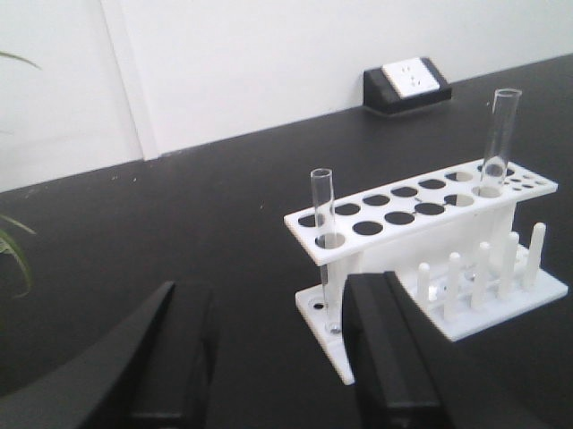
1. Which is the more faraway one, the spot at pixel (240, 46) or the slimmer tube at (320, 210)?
the spot at pixel (240, 46)
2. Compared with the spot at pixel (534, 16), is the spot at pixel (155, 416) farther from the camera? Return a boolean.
false
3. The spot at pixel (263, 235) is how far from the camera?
524 millimetres
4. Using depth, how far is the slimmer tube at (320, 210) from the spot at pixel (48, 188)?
556 millimetres
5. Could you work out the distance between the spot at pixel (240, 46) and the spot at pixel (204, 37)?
65 millimetres
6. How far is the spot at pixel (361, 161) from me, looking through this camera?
678 millimetres
